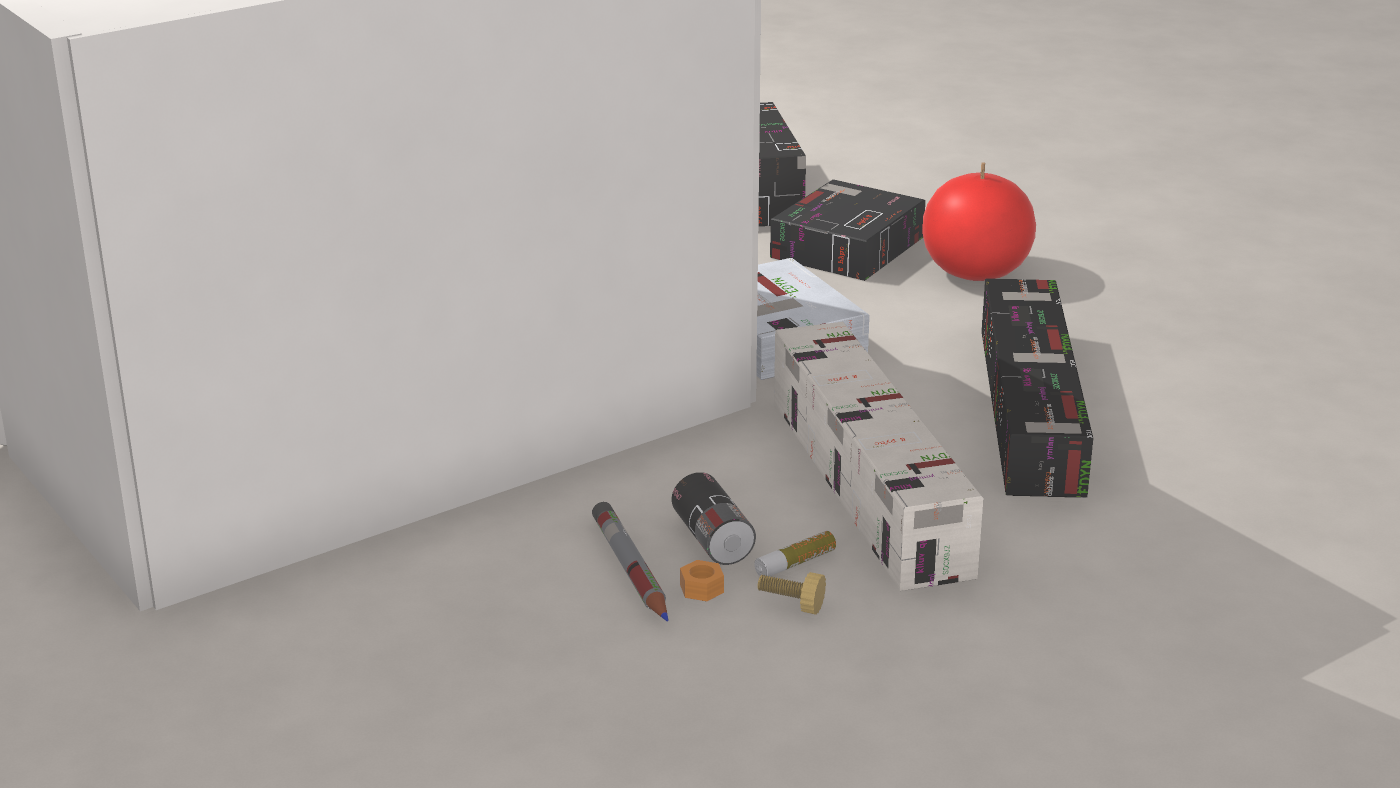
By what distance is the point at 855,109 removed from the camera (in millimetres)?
1584

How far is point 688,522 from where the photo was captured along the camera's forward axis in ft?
3.279

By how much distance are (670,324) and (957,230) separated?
258mm

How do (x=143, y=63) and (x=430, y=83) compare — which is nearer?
(x=143, y=63)

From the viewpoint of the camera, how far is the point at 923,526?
0.952 meters

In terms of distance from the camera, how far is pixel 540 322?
1.025 m

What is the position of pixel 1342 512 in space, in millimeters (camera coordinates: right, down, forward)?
(331, 61, 1032)

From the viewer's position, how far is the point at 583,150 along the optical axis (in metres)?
1.000

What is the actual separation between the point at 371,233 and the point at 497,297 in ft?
0.274

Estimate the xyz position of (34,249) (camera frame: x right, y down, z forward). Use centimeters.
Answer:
(-31.0, -6.7, 93.1)

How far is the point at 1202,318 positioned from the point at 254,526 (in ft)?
1.979

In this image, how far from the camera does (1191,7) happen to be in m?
1.830

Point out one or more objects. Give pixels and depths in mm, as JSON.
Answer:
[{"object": "bolt", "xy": [795, 589], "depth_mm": 948}]

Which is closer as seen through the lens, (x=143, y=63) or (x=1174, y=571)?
(x=143, y=63)

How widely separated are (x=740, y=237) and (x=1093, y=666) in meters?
0.313

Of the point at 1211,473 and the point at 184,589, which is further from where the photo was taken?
the point at 1211,473

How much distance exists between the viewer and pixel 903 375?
117.2 centimetres

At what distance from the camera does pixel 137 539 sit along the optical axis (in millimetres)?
937
